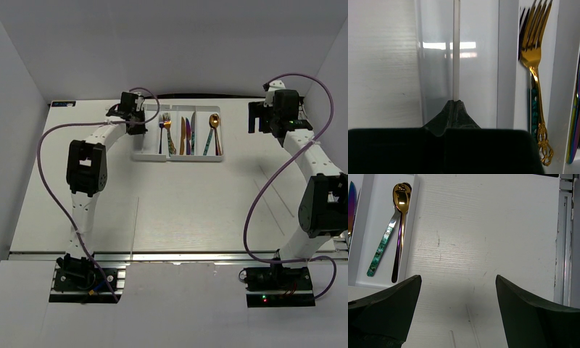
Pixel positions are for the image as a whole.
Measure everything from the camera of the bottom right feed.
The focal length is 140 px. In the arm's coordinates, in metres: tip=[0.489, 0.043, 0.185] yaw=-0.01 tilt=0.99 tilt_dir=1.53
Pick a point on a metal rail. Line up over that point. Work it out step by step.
Metal rail: at (565, 246)
Spot straight below the gripper: (457, 278)
Gap right in the image ≈ 0.268 m
Gap up in the image ≈ 0.081 m
Image right, in the arm's axes = (cos(yaw), sin(yaw)) = (cos(-0.01), sin(-0.01)) = (1.000, -0.010)
Image up, in the arm's axes = (-sin(yaw), cos(yaw)) = (0.010, 1.000)
Move = gap right × image right + gap up × image up = 0.268 × (1.000, -0.010) + 0.081 × (0.010, 1.000) = (0.269, 0.078) m
New position = tip + move = (0.489, 0.043) + (0.269, 0.078) = (0.758, 0.121) m
Distance to move = √(0.269² + 0.078²) = 0.280 m
Already lined up (within 0.02 m)? 0.280 ≥ 0.02, so no
